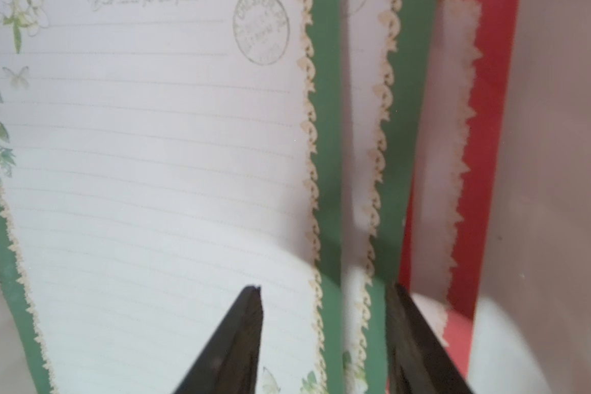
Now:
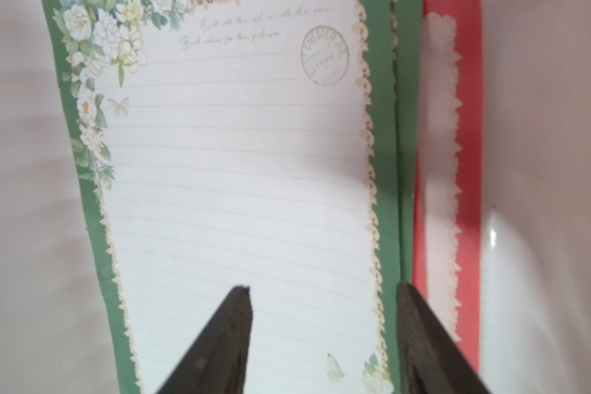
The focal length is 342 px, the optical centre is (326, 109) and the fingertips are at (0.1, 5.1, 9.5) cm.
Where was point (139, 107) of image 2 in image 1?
[41, 79]
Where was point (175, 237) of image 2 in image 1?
[91, 236]
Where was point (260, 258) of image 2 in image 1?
[190, 261]
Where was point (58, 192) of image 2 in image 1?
out of view
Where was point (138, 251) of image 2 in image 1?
[48, 248]
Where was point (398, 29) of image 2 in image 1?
[402, 11]
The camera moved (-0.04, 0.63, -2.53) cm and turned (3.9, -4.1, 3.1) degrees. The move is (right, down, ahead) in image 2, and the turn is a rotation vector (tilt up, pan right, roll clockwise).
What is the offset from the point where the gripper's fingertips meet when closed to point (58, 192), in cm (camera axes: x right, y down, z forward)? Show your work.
In image 1: out of view, so can't triangulate
Depth by eye ~ 18.8 cm
Right of the camera ~ -14.7 cm
Down from the camera ~ 4.3 cm
From the fingertips = (right, down, depth) - fingertips = (-14.7, 4.3, 18.8) - (0.1, 5.1, 9.5) = (-14.8, -0.8, 9.3) cm
If I closed now, would that point be between the fingertips? no
